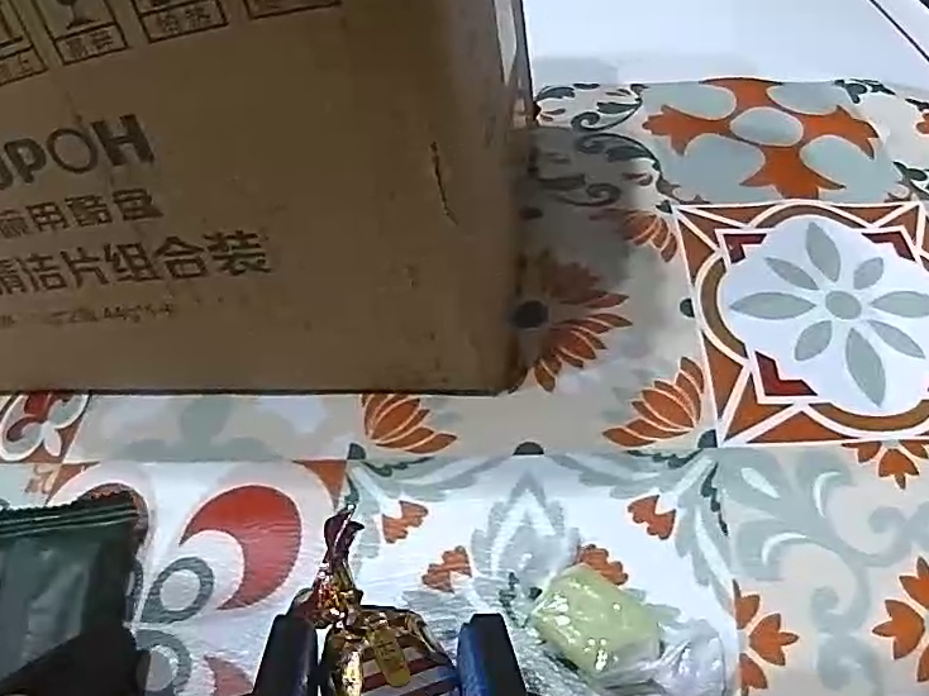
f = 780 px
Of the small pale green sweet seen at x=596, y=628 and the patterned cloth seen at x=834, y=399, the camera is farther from the patterned cloth.
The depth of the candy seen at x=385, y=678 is 11.3 centimeters.
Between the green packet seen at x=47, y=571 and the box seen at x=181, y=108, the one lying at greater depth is the green packet.
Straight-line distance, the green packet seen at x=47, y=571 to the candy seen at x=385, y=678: 10.7 centimeters.
